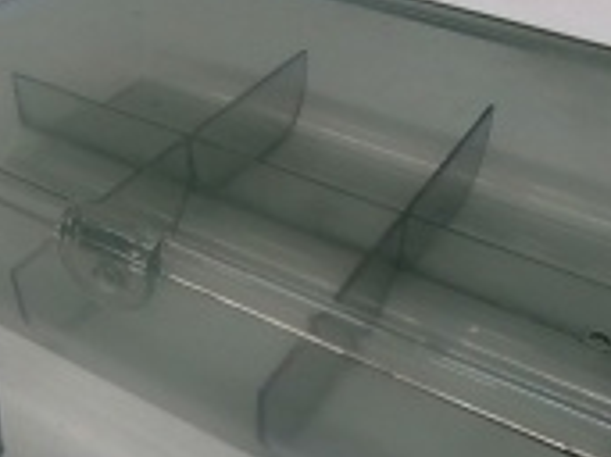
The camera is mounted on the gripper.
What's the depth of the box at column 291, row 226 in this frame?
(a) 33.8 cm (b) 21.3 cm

b

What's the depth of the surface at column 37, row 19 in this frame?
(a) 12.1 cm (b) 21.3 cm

b

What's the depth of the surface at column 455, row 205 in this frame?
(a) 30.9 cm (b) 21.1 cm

b

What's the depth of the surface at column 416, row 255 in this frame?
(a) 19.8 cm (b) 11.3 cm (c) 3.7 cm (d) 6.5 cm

a

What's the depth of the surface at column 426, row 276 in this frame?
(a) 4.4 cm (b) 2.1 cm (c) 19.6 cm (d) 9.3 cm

c

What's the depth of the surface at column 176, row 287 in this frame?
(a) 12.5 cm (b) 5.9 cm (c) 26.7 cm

a

